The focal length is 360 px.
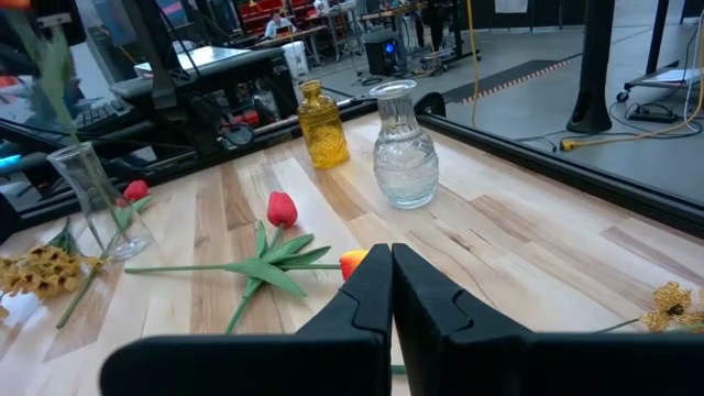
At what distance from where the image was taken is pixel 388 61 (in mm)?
4772

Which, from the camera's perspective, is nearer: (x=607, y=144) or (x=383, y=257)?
(x=383, y=257)

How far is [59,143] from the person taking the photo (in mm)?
596

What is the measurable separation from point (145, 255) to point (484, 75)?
453.1 centimetres

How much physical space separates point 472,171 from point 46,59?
1.565ft

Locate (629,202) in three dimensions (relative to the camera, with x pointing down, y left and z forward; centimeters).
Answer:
(0.3, -25.5, 32.8)

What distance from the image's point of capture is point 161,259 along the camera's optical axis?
0.43 m

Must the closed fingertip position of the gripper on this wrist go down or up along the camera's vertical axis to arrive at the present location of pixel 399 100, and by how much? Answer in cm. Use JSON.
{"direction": "up", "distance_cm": 11.9}

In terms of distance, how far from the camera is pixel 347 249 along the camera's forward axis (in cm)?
36.6

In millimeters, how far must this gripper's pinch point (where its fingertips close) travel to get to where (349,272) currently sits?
200

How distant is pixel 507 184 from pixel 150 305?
40.7 cm

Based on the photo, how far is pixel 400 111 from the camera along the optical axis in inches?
14.25

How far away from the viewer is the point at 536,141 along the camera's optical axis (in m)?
2.55

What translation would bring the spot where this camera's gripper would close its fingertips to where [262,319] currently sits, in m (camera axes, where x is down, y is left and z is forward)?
(0.085, 0.093, 0.195)

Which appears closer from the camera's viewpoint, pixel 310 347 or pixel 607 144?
pixel 310 347

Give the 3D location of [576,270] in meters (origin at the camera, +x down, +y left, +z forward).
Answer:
(0.055, -0.174, 0.278)

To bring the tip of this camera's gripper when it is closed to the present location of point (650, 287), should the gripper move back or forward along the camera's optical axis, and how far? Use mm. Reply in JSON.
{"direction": "forward", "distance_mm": 141}

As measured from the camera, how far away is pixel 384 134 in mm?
381

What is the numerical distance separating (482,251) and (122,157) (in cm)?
97.1

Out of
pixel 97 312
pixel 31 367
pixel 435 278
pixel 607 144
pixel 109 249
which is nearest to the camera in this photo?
pixel 435 278

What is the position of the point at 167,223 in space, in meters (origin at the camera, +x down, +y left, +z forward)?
(0.035, 0.276, 0.509)

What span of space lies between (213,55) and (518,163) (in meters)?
1.15

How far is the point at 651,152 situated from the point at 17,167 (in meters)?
2.90

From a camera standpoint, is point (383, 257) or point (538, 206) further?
point (538, 206)

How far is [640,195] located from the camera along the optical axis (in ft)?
1.05

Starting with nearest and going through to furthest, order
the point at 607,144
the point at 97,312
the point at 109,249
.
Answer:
1. the point at 97,312
2. the point at 109,249
3. the point at 607,144

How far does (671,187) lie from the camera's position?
70.60 inches
